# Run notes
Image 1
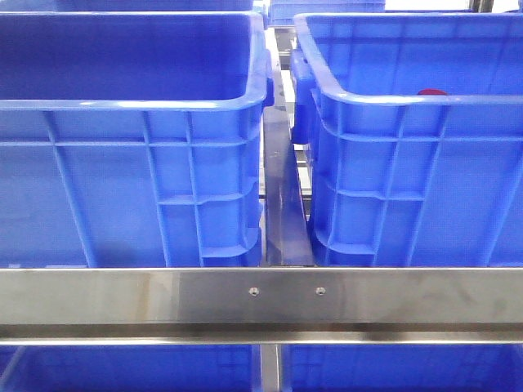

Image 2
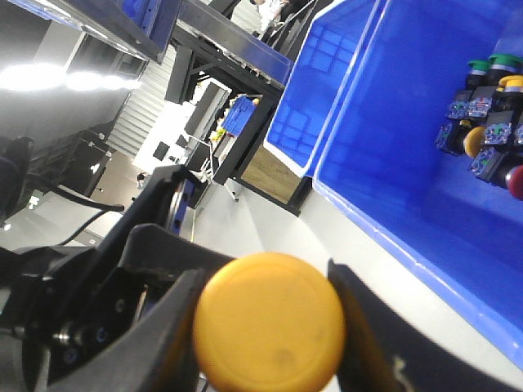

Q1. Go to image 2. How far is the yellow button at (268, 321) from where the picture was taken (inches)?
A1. 3.6 in.

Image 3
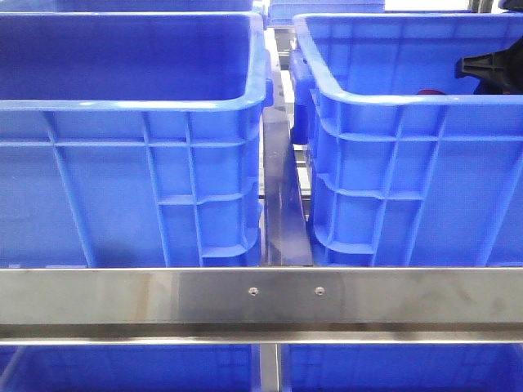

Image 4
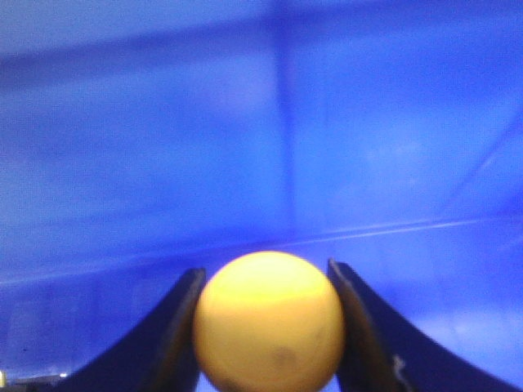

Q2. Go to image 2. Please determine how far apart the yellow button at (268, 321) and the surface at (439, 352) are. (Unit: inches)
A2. 1.4 in.

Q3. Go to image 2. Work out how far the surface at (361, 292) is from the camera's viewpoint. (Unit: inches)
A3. 3.7 in.

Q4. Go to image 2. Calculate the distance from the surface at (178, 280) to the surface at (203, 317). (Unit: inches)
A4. 0.7 in.

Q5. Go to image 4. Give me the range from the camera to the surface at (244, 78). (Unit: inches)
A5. 3.1 in.

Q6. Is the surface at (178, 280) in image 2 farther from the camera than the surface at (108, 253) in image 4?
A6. No.

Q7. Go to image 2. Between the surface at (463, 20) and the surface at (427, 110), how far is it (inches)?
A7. 4.8 in.

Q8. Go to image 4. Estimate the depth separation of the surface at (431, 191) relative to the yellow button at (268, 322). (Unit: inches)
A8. 1.7 in.

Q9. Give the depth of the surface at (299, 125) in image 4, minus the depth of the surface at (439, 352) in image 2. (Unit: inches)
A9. 0.8 in.

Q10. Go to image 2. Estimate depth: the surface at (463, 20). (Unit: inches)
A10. 21.0 in.

